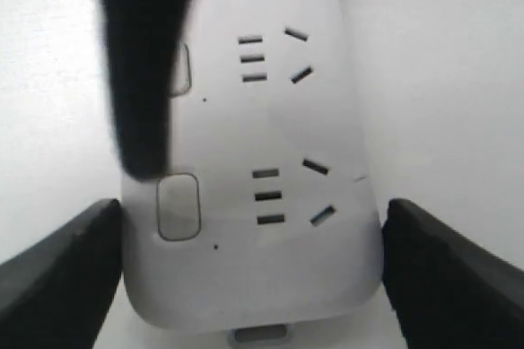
i need the depth for the power strip
Round it.
=> 11 centimetres.
